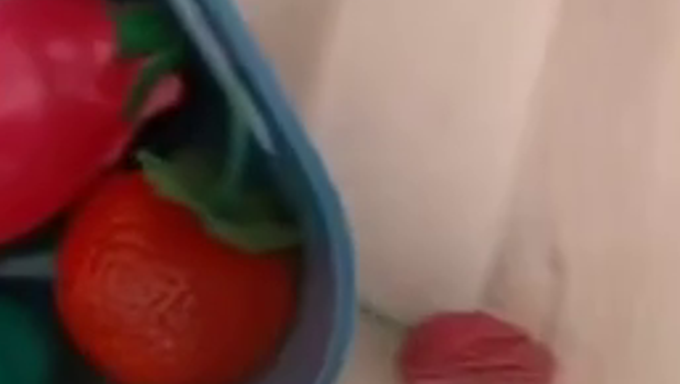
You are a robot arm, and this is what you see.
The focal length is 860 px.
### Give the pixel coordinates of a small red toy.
(474,364)

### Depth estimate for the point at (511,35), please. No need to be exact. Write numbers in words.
Seventeen centimetres.

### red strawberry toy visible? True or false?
True.

